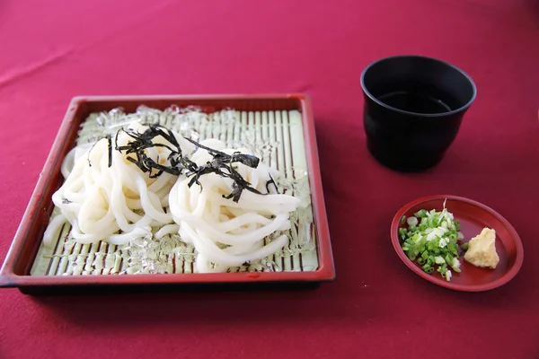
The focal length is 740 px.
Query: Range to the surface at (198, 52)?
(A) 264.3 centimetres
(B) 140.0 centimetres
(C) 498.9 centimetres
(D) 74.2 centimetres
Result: (D) 74.2 centimetres
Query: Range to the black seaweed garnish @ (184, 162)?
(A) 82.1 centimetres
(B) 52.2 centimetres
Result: (B) 52.2 centimetres
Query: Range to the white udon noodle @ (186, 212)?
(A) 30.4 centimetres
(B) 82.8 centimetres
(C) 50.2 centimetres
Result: (C) 50.2 centimetres
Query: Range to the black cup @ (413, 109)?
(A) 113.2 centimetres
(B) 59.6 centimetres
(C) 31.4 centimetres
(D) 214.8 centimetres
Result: (B) 59.6 centimetres
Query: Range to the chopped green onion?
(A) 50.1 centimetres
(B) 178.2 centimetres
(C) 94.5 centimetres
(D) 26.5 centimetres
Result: (A) 50.1 centimetres
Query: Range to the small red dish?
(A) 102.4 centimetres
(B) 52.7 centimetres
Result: (B) 52.7 centimetres
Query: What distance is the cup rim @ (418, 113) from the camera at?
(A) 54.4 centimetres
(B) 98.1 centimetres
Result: (A) 54.4 centimetres
